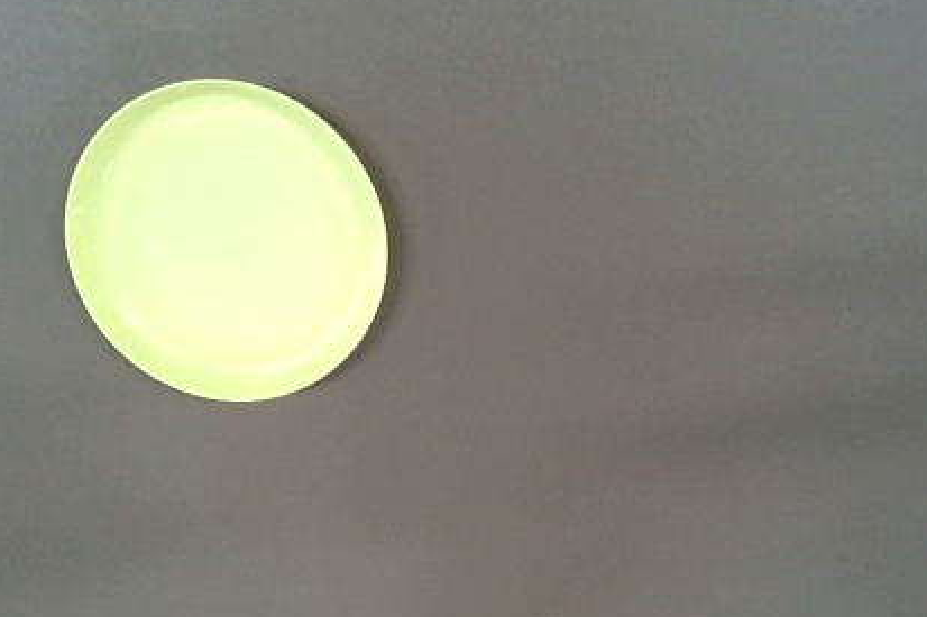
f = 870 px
Q: With the gripper opened to 4 inches, will the yellow plate fit between the fingers?
1: Yes 2: No
A: 2: No
Q: Find the depth of the yellow plate.
1: 13 inches 2: 8 inches 3: 20 inches
A: 3: 20 inches
Q: What's the depth of the brown tabletop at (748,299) in this frame?
1: 43 inches 2: 21 inches
A: 2: 21 inches
